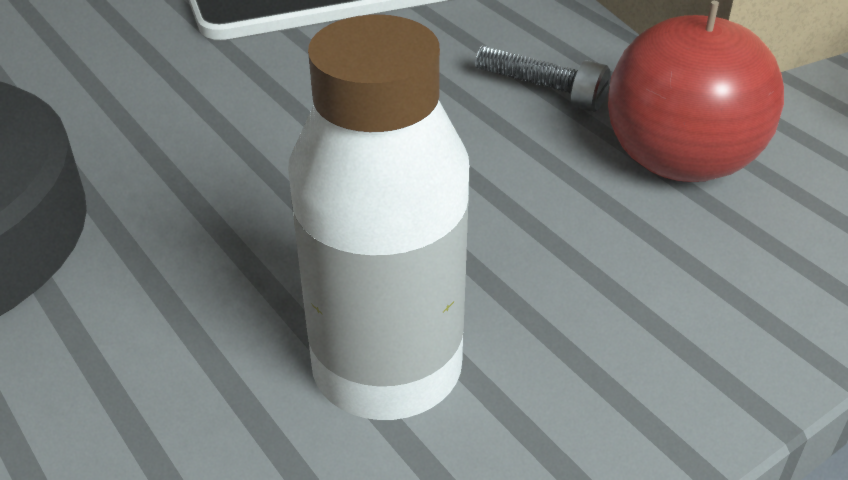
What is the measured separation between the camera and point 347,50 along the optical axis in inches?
8.75

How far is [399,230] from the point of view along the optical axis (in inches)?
9.11

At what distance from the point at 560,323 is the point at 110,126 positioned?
19.7cm

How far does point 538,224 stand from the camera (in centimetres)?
34.1

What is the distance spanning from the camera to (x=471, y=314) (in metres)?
0.309

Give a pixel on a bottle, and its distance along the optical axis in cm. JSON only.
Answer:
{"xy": [380, 219], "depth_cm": 22.9}

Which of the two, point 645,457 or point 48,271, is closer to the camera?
point 645,457

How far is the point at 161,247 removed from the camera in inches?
13.11

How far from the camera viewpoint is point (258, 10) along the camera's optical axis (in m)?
0.437

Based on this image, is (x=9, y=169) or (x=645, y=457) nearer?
(x=645, y=457)

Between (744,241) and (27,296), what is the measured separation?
237mm

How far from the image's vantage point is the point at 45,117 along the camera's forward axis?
1.080ft

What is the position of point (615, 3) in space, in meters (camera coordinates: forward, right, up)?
(0.446, 0.087, 0.108)

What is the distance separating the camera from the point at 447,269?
0.820 feet

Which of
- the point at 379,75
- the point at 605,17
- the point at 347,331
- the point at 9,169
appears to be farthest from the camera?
the point at 605,17

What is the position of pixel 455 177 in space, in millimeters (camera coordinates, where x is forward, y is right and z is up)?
(236, 8, 15)

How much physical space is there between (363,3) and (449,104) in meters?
0.080

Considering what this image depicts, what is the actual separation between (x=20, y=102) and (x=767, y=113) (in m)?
0.253
